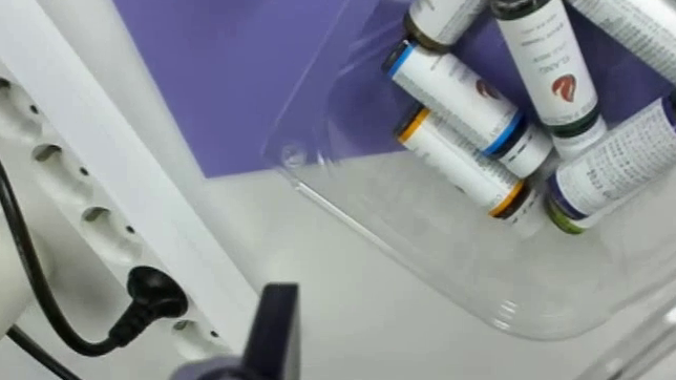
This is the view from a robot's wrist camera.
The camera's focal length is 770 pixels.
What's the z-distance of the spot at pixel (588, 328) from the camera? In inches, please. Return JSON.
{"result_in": 15.5}
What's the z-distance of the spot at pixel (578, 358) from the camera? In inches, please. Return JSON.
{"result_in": 16.1}
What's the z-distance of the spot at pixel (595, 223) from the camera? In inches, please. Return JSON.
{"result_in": 13.1}
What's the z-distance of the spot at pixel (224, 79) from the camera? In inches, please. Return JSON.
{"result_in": 15.5}
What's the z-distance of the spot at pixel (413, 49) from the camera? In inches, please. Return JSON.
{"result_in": 12.5}
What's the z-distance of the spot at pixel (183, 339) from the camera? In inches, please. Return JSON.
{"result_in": 18.8}
